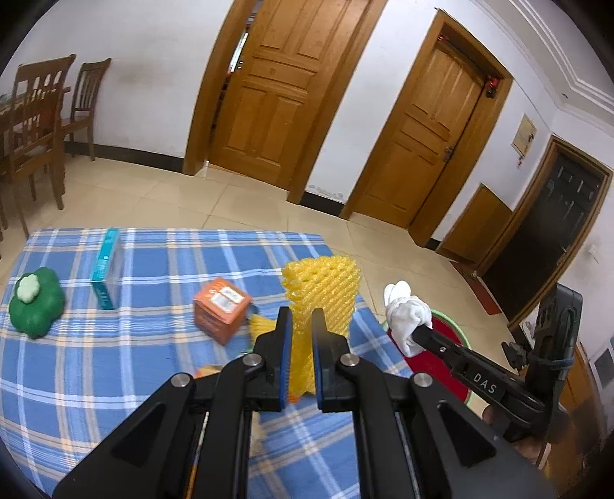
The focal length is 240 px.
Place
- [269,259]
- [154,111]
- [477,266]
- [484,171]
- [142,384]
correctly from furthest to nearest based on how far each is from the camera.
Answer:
[477,266], [484,171], [154,111], [269,259], [142,384]

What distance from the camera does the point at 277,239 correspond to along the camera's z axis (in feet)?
1.358

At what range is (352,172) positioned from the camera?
1712mm

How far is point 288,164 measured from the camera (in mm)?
1855

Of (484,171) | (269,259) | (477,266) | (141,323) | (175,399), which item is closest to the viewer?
(175,399)

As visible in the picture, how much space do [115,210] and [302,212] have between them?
1.322 m

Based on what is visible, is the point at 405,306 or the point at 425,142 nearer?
the point at 405,306

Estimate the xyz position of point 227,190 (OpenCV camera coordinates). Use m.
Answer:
(-0.569, -0.465, 1.639)

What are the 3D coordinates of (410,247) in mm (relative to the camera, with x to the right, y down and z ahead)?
(992, -61, 2049)

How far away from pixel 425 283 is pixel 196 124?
209.6 cm

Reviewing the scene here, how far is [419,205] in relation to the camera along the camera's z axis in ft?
7.208

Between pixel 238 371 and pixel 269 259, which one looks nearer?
pixel 238 371

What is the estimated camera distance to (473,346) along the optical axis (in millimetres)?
1253

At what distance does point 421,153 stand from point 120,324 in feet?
7.571

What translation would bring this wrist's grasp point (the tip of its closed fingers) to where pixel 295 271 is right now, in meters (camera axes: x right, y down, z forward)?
(-0.004, -0.026, -0.008)

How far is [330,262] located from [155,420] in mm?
117

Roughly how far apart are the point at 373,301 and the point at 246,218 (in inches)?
36.24

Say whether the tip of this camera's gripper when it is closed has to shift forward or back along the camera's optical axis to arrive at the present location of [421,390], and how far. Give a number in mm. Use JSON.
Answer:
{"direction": "back", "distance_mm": 76}

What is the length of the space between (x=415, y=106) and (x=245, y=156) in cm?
151.9

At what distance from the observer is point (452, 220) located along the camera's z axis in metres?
2.011

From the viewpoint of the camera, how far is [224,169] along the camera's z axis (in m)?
1.915

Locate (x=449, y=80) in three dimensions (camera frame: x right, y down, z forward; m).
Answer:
(1.283, -1.534, 1.367)

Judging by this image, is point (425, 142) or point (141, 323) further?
point (425, 142)

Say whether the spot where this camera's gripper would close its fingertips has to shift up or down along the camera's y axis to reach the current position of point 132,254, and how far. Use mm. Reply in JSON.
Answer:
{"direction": "up", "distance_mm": 34}

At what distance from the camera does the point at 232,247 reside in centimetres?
35.6

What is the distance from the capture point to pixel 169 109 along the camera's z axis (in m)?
1.294

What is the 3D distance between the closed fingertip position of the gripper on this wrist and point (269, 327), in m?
0.114
